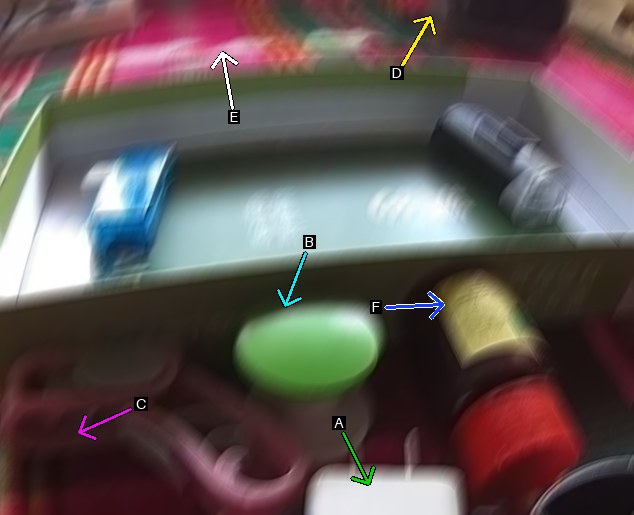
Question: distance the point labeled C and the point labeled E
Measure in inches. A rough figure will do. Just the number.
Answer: 12

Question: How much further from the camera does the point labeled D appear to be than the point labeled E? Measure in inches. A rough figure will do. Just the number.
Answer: 2

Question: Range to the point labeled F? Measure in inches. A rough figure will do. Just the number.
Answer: 6

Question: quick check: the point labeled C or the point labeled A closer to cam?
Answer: point labeled A

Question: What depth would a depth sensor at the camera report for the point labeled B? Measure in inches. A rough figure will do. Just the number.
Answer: 6

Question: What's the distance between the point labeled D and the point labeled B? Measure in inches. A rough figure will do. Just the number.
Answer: 15

